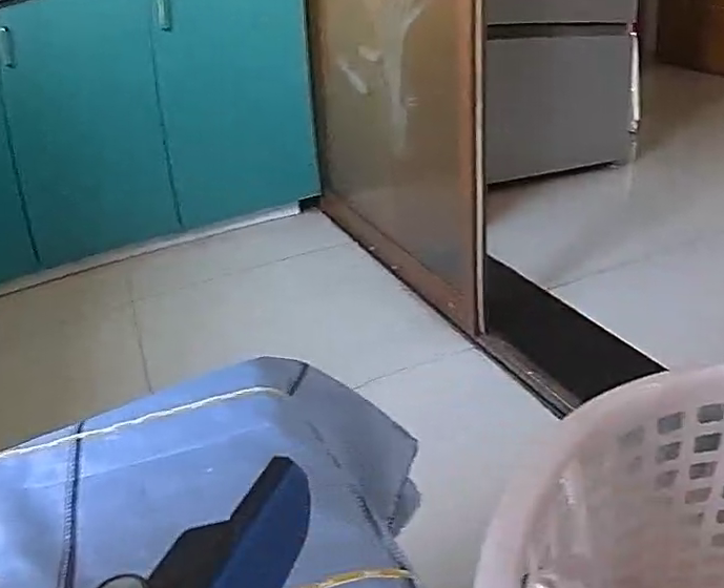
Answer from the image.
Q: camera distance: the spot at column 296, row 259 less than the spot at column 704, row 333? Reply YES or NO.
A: NO
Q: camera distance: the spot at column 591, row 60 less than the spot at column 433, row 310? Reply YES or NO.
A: NO
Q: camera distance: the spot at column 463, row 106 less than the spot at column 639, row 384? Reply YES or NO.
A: NO
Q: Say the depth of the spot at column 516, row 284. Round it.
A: 1.4 metres
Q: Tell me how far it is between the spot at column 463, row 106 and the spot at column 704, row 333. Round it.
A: 0.7 metres
